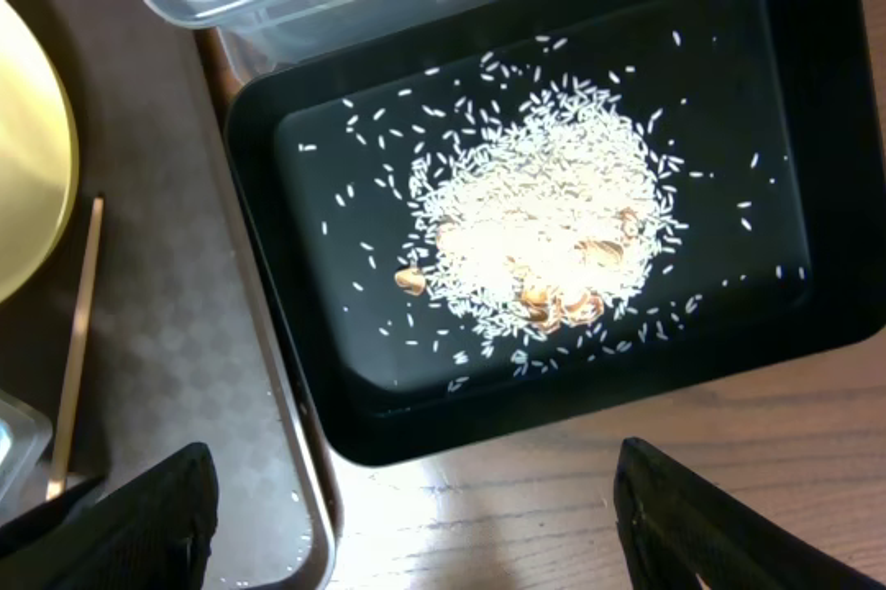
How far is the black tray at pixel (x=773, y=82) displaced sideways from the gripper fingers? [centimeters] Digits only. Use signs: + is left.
-18.0

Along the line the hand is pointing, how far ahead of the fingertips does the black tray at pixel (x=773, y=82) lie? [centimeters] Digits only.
20.8

